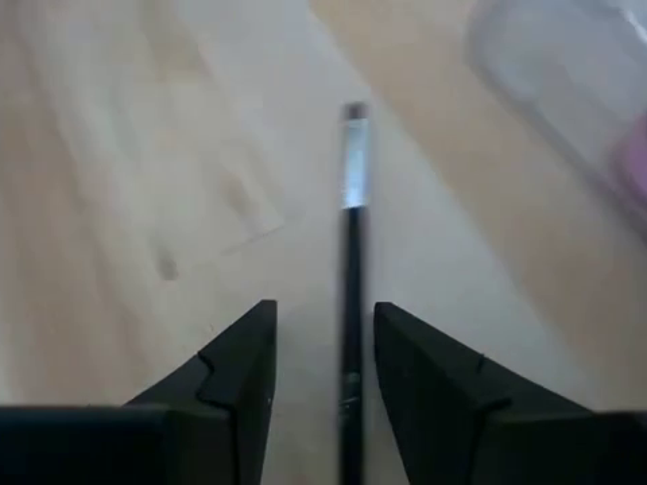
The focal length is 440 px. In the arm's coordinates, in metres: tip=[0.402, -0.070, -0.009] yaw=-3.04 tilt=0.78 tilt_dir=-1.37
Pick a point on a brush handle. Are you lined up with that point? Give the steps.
Brush handle: at (352, 256)
Where the gripper would land, going straight down: (327, 322)
Gap right in the picture: about 0.008 m
Gap up in the picture: about 0.018 m
Picture right, in the arm's axes = (cos(yaw), sin(yaw)) = (cos(-3.04), sin(-3.04)) = (-0.995, -0.101)
Picture up, in the arm's axes = (-sin(yaw), cos(yaw)) = (0.101, -0.995)
Move = gap right * picture right + gap up * picture up = 0.008 * (-0.995, -0.101) + 0.018 * (0.101, -0.995) = (-0.006, -0.019) m
Target = tip + move = (0.402, -0.070) + (-0.006, -0.019) = (0.396, -0.089) m
Length of the move = sqrt((-0.006)^2 + (-0.019)^2) = 0.01992 m
Lined up (within 0.02 m)? 0.01992 < 0.02, so yes
